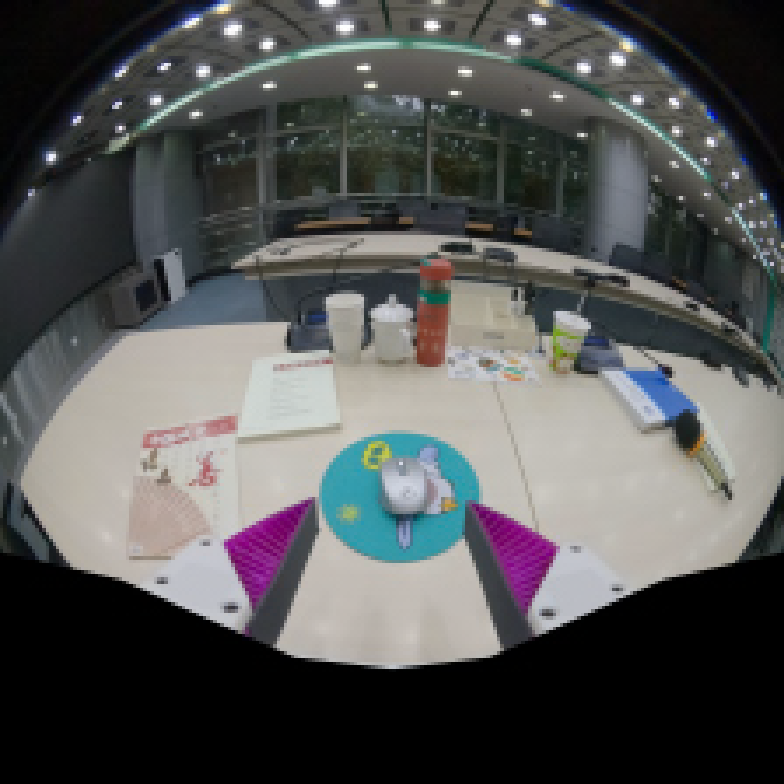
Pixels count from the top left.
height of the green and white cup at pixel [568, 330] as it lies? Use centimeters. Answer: I'd say 13.2 centimetres.
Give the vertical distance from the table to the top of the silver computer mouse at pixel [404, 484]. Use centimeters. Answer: It reaches 3.8 centimetres.
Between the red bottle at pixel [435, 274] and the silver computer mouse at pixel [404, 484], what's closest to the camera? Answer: The silver computer mouse is closer.
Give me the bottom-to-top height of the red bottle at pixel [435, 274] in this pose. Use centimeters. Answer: I'd say 21.3 centimetres.
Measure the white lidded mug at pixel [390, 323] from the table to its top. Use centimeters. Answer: It's 12.5 centimetres tall.
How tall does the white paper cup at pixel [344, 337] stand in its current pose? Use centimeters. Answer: It's 9.2 centimetres tall.
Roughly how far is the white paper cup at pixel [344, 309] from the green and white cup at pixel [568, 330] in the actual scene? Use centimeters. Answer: Estimated: 47.3 centimetres.
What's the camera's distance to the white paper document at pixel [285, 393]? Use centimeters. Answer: Close to 56.2 centimetres.
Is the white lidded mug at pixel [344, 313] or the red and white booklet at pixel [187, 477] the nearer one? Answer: The red and white booklet.
